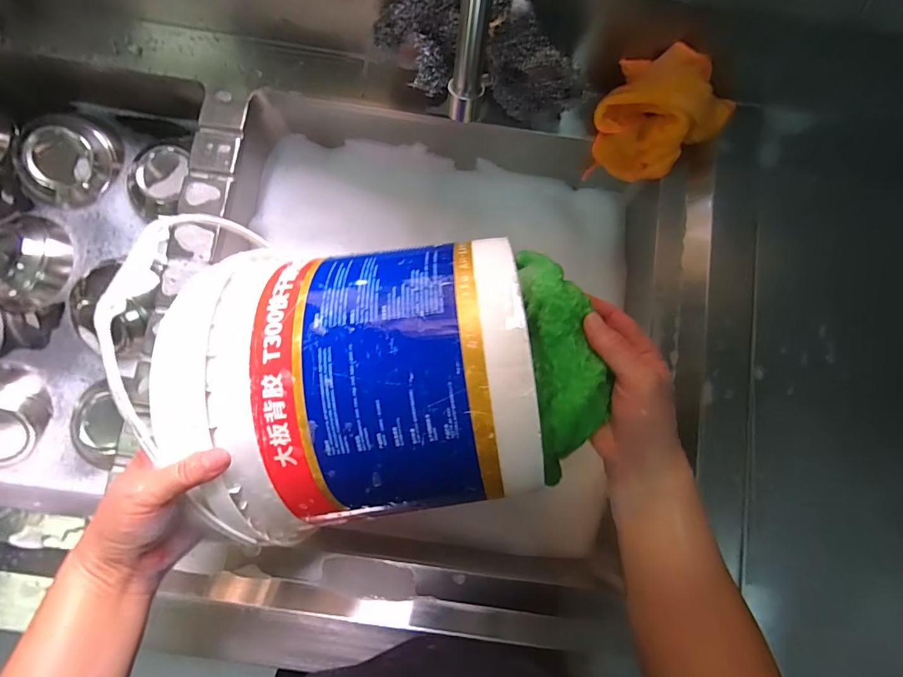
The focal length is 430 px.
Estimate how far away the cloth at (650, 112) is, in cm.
50.5
